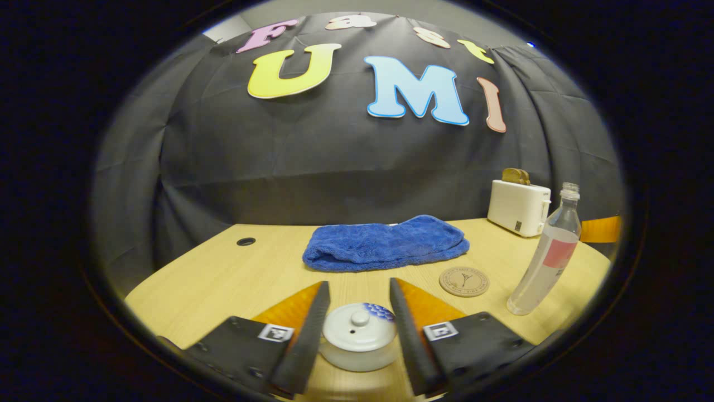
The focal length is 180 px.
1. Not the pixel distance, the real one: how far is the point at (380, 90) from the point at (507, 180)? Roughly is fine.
About 54 cm apart.
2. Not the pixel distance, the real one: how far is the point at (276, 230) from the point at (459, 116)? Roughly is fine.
About 77 cm apart.
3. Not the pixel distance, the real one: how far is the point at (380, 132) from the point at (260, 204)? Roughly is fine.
About 47 cm apart.
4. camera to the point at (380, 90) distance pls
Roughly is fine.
Looks like 47 cm.
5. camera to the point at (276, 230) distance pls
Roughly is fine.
The depth is 52 cm.
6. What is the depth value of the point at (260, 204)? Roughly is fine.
Around 54 cm.
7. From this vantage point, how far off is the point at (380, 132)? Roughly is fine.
I'd estimate 51 cm.
